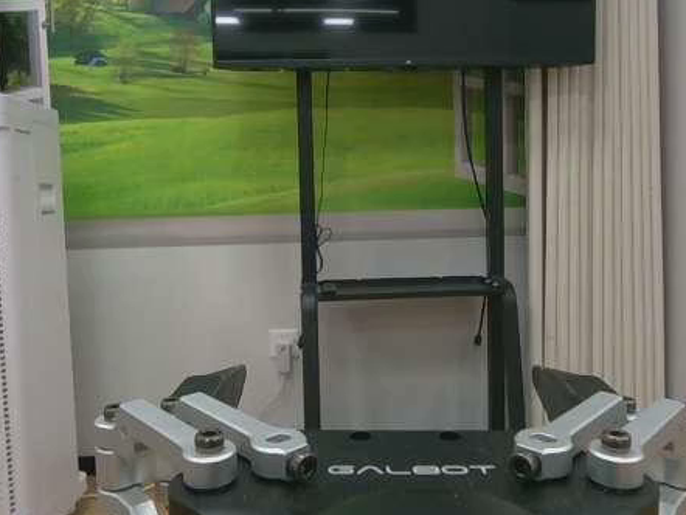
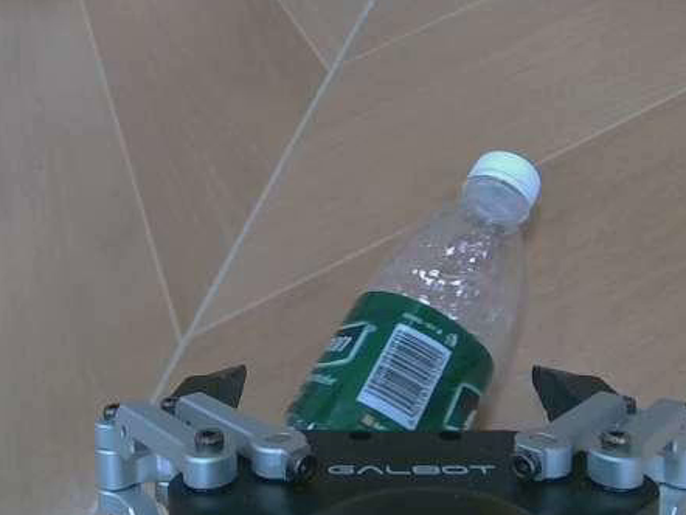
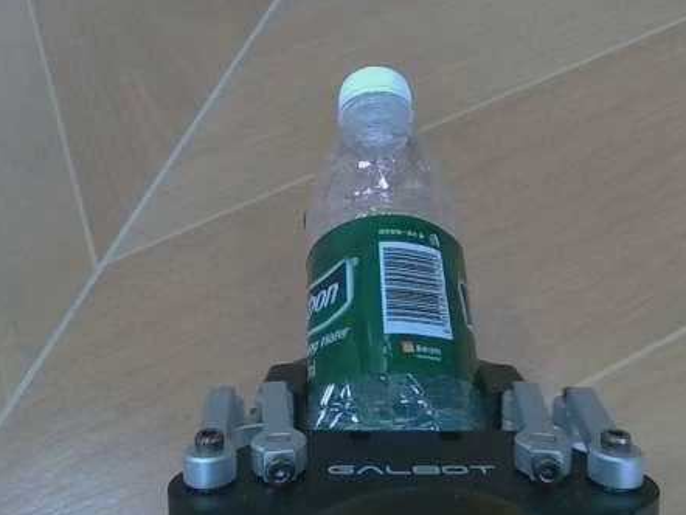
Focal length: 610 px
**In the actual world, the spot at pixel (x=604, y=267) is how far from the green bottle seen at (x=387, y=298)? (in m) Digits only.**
0.13

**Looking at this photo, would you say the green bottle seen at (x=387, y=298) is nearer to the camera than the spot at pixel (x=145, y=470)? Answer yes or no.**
yes

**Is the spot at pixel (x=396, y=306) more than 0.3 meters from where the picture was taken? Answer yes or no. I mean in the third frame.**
no

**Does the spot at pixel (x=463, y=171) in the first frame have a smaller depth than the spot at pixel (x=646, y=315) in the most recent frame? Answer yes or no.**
no

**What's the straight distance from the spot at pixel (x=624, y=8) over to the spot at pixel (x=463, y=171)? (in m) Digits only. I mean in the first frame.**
0.60

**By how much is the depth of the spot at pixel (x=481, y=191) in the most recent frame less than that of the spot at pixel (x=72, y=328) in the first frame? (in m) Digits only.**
1.54

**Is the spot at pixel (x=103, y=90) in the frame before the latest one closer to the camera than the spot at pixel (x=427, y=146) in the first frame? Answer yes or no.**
yes

